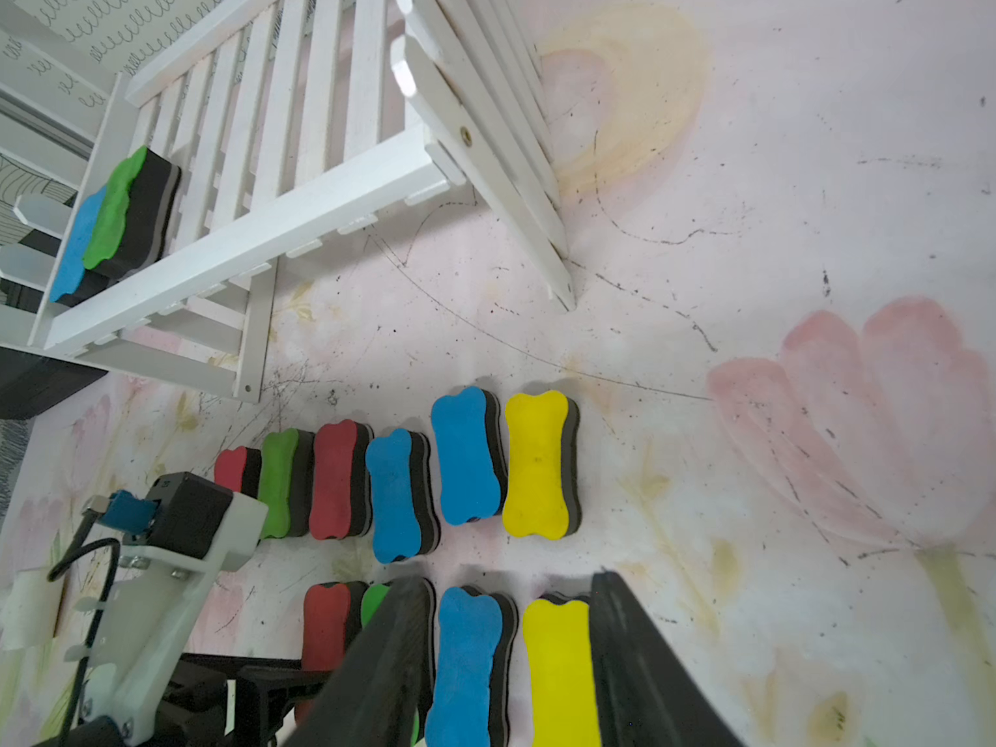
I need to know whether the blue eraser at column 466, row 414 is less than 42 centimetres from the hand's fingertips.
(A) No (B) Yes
B
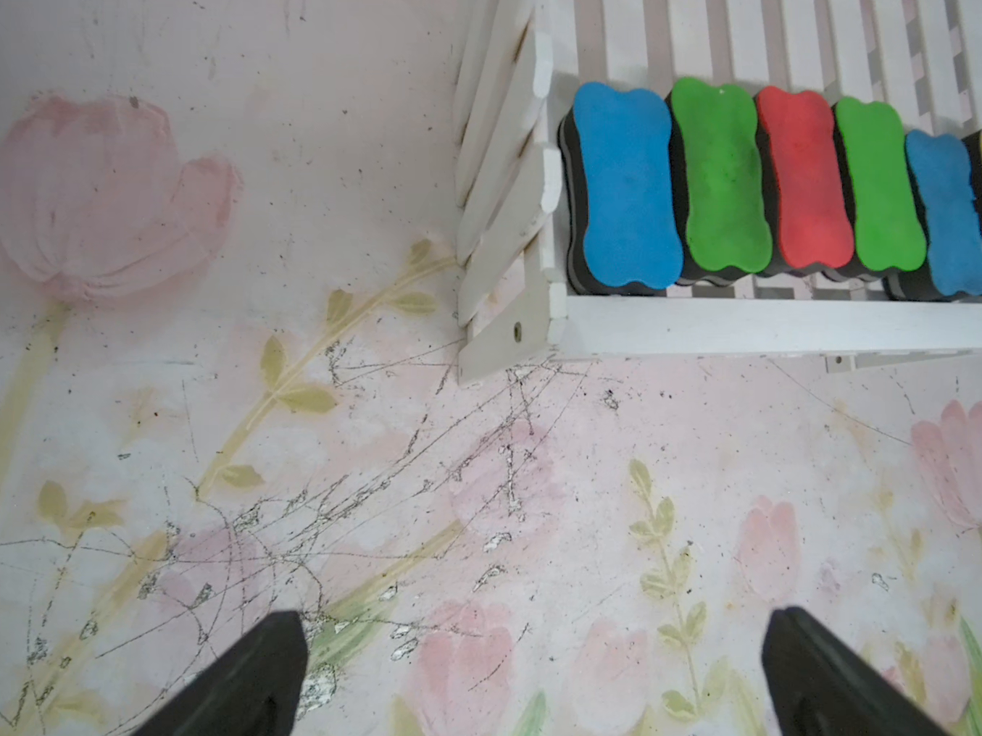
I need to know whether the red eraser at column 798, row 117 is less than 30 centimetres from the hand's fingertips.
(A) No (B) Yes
B
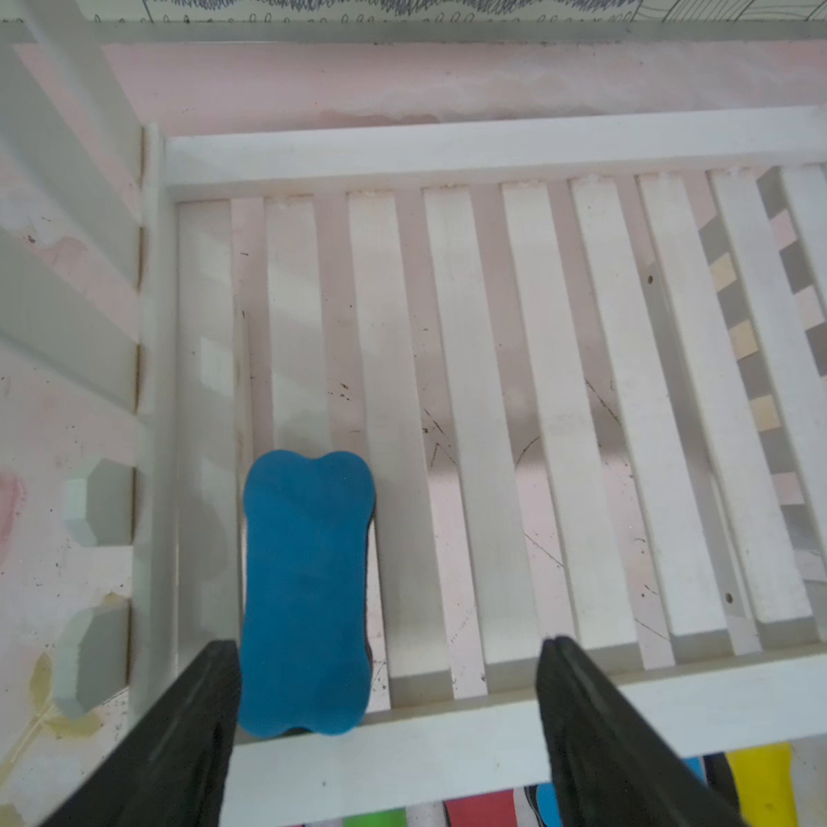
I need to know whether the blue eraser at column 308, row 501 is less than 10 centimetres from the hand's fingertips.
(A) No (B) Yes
B
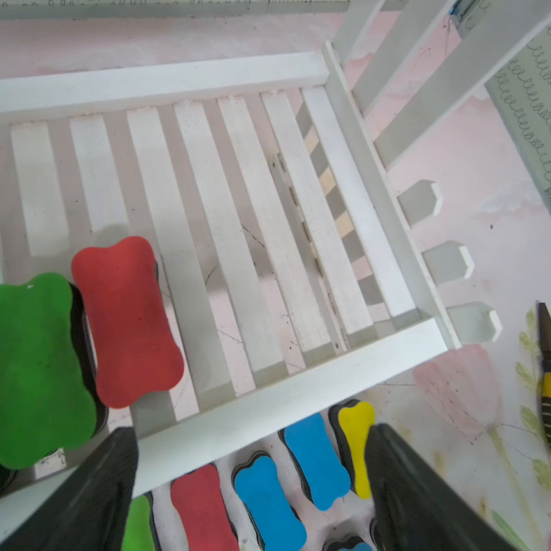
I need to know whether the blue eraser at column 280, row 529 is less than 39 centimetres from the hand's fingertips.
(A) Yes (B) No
A
